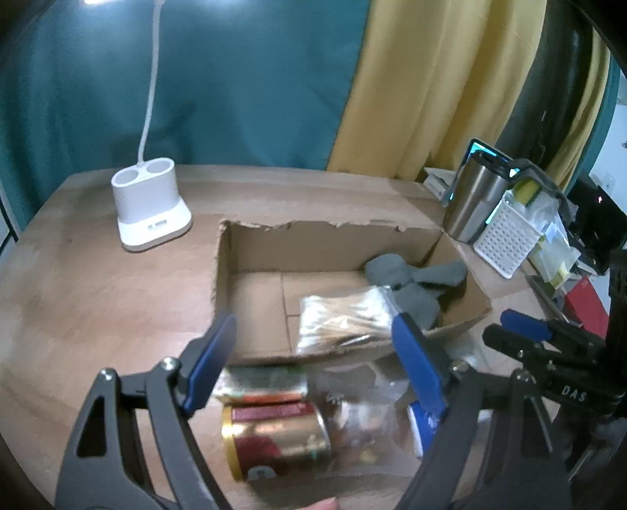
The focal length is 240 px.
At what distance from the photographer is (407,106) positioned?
1.220 ft

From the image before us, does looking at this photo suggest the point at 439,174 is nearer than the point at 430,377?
No

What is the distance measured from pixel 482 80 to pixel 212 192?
2.089 ft

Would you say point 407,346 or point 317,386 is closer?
point 407,346

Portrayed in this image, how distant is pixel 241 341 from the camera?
0.645ft

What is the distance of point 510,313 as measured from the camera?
0.167m

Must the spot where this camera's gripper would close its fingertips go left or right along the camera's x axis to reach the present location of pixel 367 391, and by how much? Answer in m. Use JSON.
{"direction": "right", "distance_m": 0.042}

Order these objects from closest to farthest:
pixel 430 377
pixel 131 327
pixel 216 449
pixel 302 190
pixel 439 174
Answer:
pixel 430 377
pixel 216 449
pixel 131 327
pixel 302 190
pixel 439 174

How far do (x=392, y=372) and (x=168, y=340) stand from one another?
21.3 centimetres

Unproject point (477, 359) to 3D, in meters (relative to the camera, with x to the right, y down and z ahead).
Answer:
(0.200, 0.128, 0.219)

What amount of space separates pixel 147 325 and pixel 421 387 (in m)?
0.228

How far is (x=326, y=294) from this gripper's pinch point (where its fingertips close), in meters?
0.124

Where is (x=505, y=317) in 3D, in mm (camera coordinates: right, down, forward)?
(186, 61, 169)

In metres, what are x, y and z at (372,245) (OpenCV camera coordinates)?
(0.066, -0.009, 0.261)

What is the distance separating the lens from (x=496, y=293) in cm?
30.9

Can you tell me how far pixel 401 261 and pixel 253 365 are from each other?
0.190 metres

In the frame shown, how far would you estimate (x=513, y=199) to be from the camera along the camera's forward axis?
12.11 inches

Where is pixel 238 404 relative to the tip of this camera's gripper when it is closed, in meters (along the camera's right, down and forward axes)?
(-0.049, 0.065, 0.001)

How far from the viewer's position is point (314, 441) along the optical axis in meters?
0.109

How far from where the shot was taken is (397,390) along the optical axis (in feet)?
0.514

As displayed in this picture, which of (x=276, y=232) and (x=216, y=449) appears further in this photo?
(x=276, y=232)

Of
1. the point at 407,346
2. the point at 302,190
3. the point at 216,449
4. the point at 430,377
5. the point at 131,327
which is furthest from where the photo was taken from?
the point at 302,190

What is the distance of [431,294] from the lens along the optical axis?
23.3 centimetres

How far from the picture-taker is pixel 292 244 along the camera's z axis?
0.237 m

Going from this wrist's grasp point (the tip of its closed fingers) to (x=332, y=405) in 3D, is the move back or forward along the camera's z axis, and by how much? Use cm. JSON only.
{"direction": "forward", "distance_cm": 2.3}

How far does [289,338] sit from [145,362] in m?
0.137

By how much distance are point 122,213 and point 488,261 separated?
588 mm
